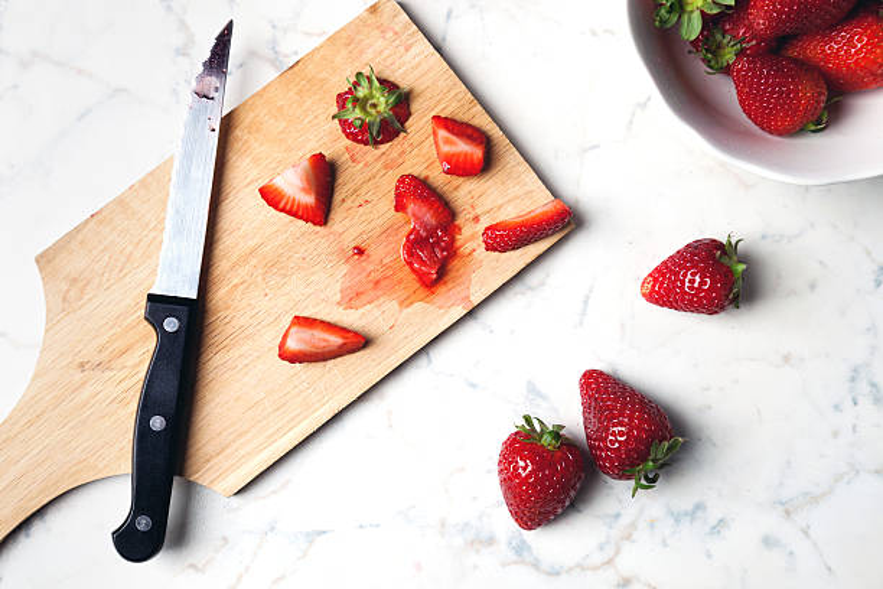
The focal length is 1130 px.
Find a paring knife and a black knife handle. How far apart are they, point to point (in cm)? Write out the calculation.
Paring knife: pixel (173, 311), depth: about 44.0 cm
Black knife handle: pixel (157, 429), depth: about 43.7 cm
Difference across the image: about 4.6 cm
Depth difference = 44.0 - 43.7 = 0.3 cm
Total distance = sqrt(difference across the image^2 + depth difference^2) = sqrt(4.6^2 + 0.3^2) = 4.6 cm
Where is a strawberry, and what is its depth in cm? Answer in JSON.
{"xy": [625, 430], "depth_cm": 42.4}
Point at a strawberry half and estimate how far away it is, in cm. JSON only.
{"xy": [424, 228], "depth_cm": 44.3}
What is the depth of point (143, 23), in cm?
47.0
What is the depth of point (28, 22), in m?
0.472
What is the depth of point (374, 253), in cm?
44.8
